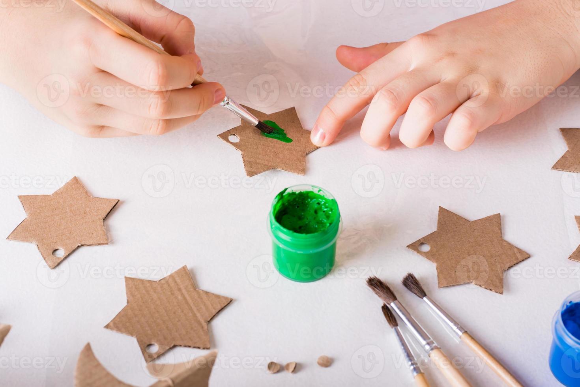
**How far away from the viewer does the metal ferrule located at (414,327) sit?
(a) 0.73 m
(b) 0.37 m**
(b)

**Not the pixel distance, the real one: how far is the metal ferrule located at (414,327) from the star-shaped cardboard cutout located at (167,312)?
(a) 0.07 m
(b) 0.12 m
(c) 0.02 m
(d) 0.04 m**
(b)

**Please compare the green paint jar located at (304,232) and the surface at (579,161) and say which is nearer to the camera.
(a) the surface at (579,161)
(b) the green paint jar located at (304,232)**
(b)

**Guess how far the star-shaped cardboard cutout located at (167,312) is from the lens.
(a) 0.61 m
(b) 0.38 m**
(b)

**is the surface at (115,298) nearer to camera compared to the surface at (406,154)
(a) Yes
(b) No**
(a)

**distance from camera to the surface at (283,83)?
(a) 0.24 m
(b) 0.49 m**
(b)

